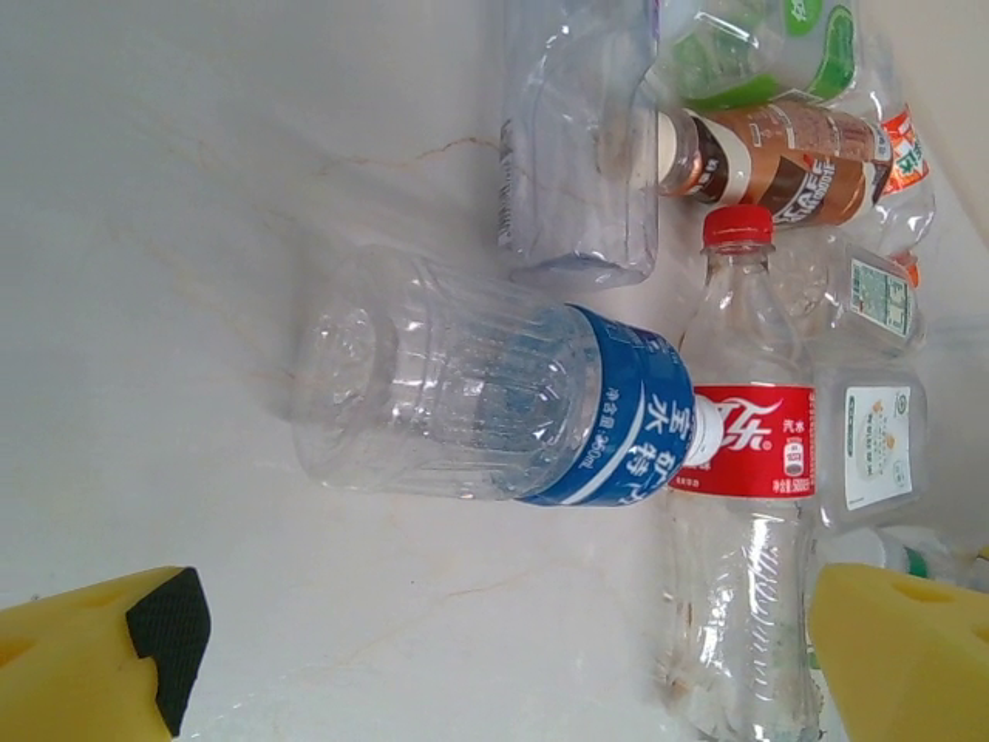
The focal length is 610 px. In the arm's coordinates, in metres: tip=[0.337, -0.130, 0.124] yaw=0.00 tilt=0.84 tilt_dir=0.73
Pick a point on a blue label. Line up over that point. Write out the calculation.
Blue label: at (637, 447)
Spot straight below the gripper: (268, 512)
Error right in the image ≈ 0.090 m
Error up in the image ≈ 0.017 m
Image right, in the arm's axes = (cos(yaw), sin(yaw)) = (cos(0.00), sin(0.00)) = (1.000, 0.000)
Image up, in the arm's axes = (-sin(yaw), cos(yaw)) = (0.000, 1.000)
Move = error right · image right + error up · image up = 0.090 · (1.000, 0.000) + 0.017 · (0.000, 1.000) = (0.090, 0.017) m
New position = tip + move = (0.337, -0.130) + (0.090, 0.017) = (0.427, -0.113) m
Length of the move = √(0.090² + 0.017²) = 0.092 m
Lined up before the move (within 0.02 m)? 0.092 ≥ 0.02, so no
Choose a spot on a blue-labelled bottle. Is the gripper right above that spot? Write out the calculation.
Blue-labelled bottle: at (448, 382)
Spot straight below the gripper: (268, 512)
Error right in the image ≈ 0.024 m
Error up in the image ≈ 0.036 m
Image right, in the arm's axes = (cos(yaw), sin(yaw)) = (cos(0.00), sin(0.00)) = (1.000, 0.000)
Image up, in the arm's axes = (-sin(yaw), cos(yaw)) = (0.000, 1.000)
Move = error right · image right + error up · image up = 0.024 · (1.000, 0.000) + 0.036 · (0.000, 1.000) = (0.024, 0.036) m
New position = tip + move = (0.337, -0.130) + (0.024, 0.036) = (0.361, -0.094) m
Length of the move = √(0.024² + 0.036²) = 0.043 m
Lined up (within 0.02 m)? 0.043 ≥ 0.02, so no
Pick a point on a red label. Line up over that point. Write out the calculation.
Red label: at (764, 459)
Spot straight below the gripper: (268, 512)
Error right in the image ≈ 0.176 m
Error up in the image ≈ 0.008 m
Image right, in the arm's axes = (cos(yaw), sin(yaw)) = (cos(0.00), sin(0.00)) = (1.000, 0.000)
Image up, in the arm's axes = (-sin(yaw), cos(yaw)) = (0.000, 1.000)
Move = error right · image right + error up · image up = 0.176 · (1.000, 0.000) + 0.008 · (0.000, 1.000) = (0.176, 0.008) m
New position = tip + move = (0.337, -0.130) + (0.176, 0.008) = (0.513, -0.122) m
Length of the move = √(0.176² + 0.008²) = 0.176 m
Lined up before the move (within 0.02 m)? 0.176 ≥ 0.02, so no
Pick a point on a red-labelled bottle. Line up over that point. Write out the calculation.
Red-labelled bottle: at (736, 673)
Spot straight below the gripper: (268, 512)
Error right in the image ≈ 0.184 m
Error up in the image ≈ -0.083 m
Image right, in the arm's axes = (cos(yaw), sin(yaw)) = (cos(0.00), sin(0.00)) = (1.000, 0.000)
Image up, in the arm's axes = (-sin(yaw), cos(yaw)) = (0.000, 1.000)
Move = error right · image right + error up · image up = 0.184 · (1.000, 0.000) + (-0.083) · (0.000, 1.000) = (0.184, -0.083) m
New position = tip + move = (0.337, -0.130) + (0.184, -0.083) = (0.521, -0.213) m
Length of the move = √(0.184² + (-0.083)²) = 0.202 m
Lined up before the move (within 0.02 m)? 0.202 ≥ 0.02, so no
